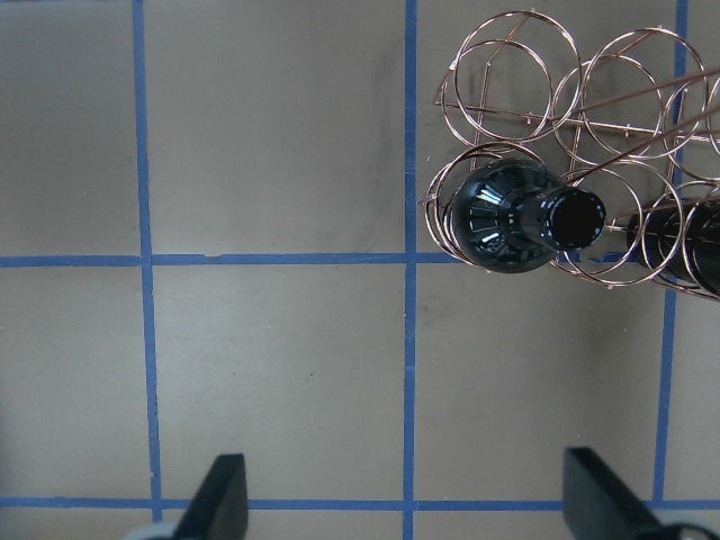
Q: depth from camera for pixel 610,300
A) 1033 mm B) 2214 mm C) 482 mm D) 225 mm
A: C) 482 mm
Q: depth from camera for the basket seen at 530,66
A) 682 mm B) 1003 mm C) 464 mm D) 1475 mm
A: C) 464 mm
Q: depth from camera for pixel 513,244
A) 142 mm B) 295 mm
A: B) 295 mm
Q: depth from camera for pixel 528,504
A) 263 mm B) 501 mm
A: B) 501 mm
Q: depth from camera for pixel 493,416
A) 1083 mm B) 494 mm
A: B) 494 mm
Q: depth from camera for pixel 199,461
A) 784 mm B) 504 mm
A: B) 504 mm
